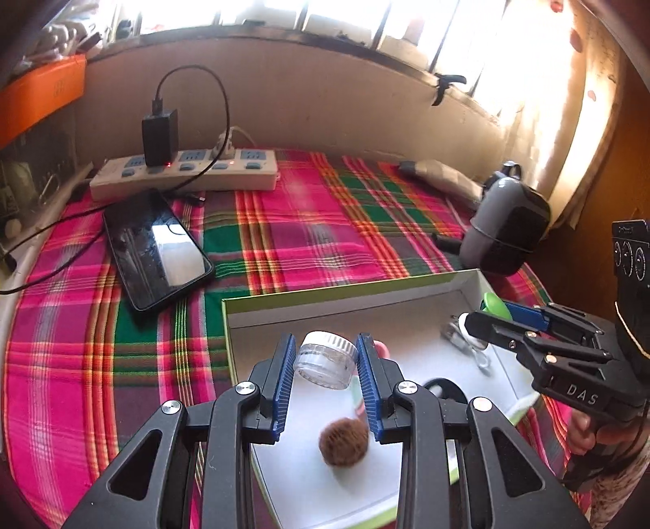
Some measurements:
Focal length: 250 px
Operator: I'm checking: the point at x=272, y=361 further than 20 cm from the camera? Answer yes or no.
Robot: no
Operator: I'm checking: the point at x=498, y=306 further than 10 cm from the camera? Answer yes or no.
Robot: yes
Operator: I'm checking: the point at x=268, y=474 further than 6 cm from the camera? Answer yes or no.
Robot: yes
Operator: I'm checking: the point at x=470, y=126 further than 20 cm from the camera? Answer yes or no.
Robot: yes
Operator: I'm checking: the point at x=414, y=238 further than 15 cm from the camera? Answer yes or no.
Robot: yes
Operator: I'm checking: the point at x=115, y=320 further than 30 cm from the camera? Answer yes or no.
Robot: no
